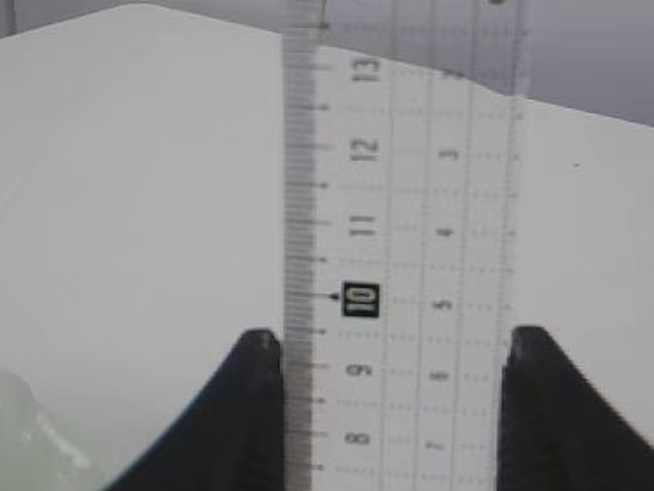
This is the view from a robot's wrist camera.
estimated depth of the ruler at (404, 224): 106 mm
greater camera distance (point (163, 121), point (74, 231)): point (163, 121)
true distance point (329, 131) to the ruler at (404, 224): 15 mm
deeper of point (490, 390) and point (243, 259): point (243, 259)
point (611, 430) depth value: 89 mm
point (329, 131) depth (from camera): 103 mm
